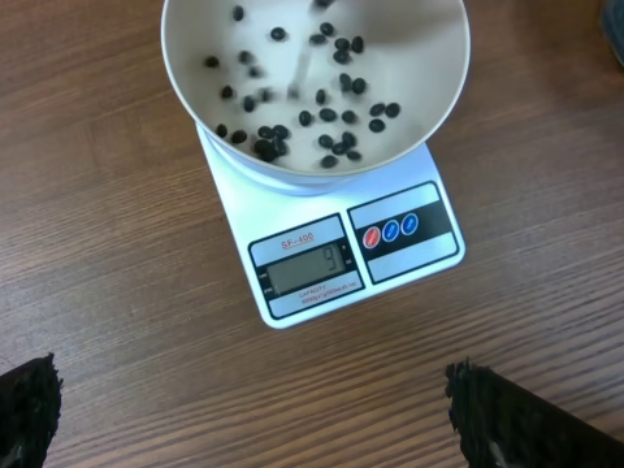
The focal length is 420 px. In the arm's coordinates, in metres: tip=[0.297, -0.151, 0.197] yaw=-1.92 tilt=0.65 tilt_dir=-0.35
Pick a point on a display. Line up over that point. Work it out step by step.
Display: pixel (313, 265)
Spot straight below the gripper: (261, 340)
Gap right in the image ≈ 0.035 m
Gap up in the image ≈ 0.051 m
Image right, in the arm's axes = (cos(yaw), sin(yaw)) = (cos(-1.92), sin(-1.92)) = (-0.342, -0.940)
Image up, in the arm's axes = (-sin(yaw), cos(yaw)) = (0.940, -0.342)
Move = gap right * image right + gap up * image up = 0.035 * (-0.342, -0.940) + 0.051 * (0.940, -0.342) = (0.036, -0.050) m
Goal = tip + move = (0.297, -0.151) + (0.036, -0.050) = (0.333, -0.201) m
Distance to move = sqrt(0.036^2 + (-0.050)^2) = 0.062 m
Lined up to begin with (within 0.02 m)? 0.062 >= 0.02, so no
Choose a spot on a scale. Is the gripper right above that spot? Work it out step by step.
Scale: pixel (339, 245)
Spot straight below the gripper: (261, 340)
Gap right in the image ≈ 0.053 m
Gap up in the image ≈ 0.066 m
Image right, in the arm's axes = (cos(yaw), sin(yaw)) = (cos(-1.92), sin(-1.92)) = (-0.342, -0.940)
Image up, in the arm's axes = (-sin(yaw), cos(yaw)) = (0.940, -0.342)
Move = gap right * image right + gap up * image up = 0.053 * (-0.342, -0.940) + 0.066 * (0.940, -0.342) = (0.044, -0.072) m
Goal = tip + move = (0.297, -0.151) + (0.044, -0.072) = (0.341, -0.223) m
Distance to move = sqrt(0.044^2 + (-0.072)^2) = 0.084 m
Lined up (within 0.02 m)? 0.084 >= 0.02, so no
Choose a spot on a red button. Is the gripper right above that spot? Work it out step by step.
Red button: pixel (372, 234)
Spot straight below the gripper: (261, 340)
Gap right in the image ≈ 0.075 m
Gap up in the image ≈ 0.073 m
Image right, in the arm's axes = (cos(yaw), sin(yaw)) = (cos(-1.92), sin(-1.92)) = (-0.342, -0.940)
Image up, in the arm's axes = (-sin(yaw), cos(yaw)) = (0.940, -0.342)
Move = gap right * image right + gap up * image up = 0.075 * (-0.342, -0.940) + 0.073 * (0.940, -0.342) = (0.043, -0.095) m
Goal = tip + move = (0.297, -0.151) + (0.043, -0.095) = (0.340, -0.246) m
Distance to move = sqrt(0.043^2 + (-0.095)^2) = 0.104 m
Lined up (within 0.02 m)? 0.104 >= 0.02, so no
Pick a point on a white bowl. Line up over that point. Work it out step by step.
White bowl: pixel (412, 64)
Spot straight below the gripper: (261, 340)
Gap right in the image ≈ 0.093 m
Gap up in the image ≈ 0.174 m
Image right, in the arm's axes = (cos(yaw), sin(yaw)) = (cos(-1.92), sin(-1.92)) = (-0.342, -0.940)
Image up, in the arm's axes = (-sin(yaw), cos(yaw)) = (0.940, -0.342)
Move = gap right * image right + gap up * image up = 0.093 * (-0.342, -0.940) + 0.174 * (0.940, -0.342) = (0.132, -0.147) m
Goal = tip + move = (0.297, -0.151) + (0.132, -0.147) = (0.429, -0.298) m
Distance to move = sqrt(0.132^2 + (-0.147)^2) = 0.198 m
Lined up to begin with (within 0.02 m)? 0.198 >= 0.02, so no
